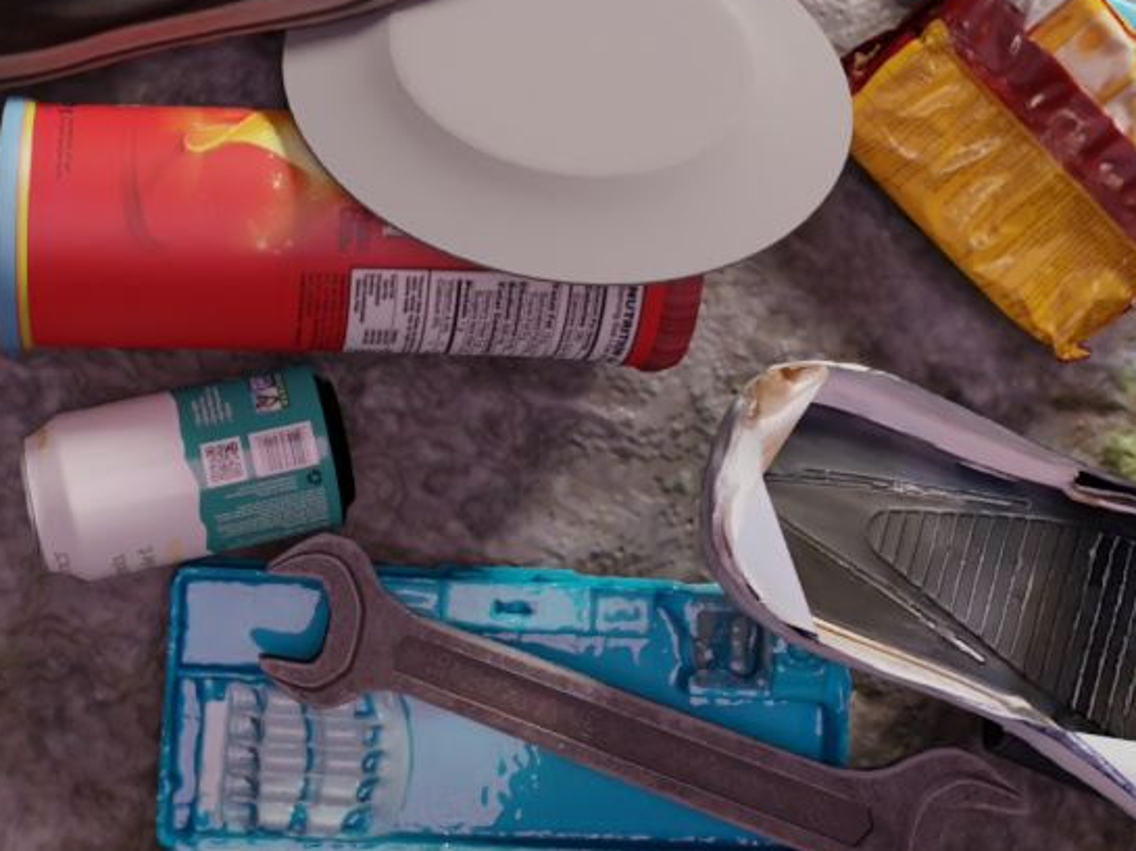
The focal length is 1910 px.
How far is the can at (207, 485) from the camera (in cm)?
61.7
